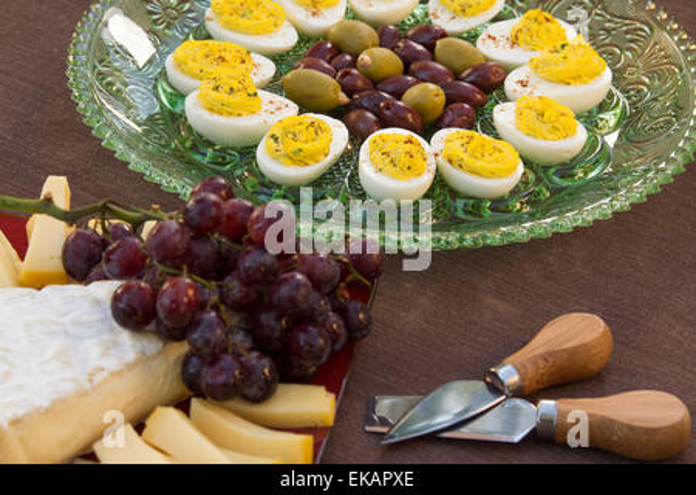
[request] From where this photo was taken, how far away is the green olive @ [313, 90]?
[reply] I'd estimate 0.719 m.
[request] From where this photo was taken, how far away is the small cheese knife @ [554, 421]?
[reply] I'd estimate 0.557 m.
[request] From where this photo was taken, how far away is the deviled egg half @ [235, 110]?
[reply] I'd estimate 0.701 m.
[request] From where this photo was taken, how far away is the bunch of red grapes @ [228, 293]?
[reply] I'd estimate 0.550 m.
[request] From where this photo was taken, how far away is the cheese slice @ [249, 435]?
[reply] I'd estimate 0.540 m.
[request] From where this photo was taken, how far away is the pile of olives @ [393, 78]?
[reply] I'd estimate 0.736 m.
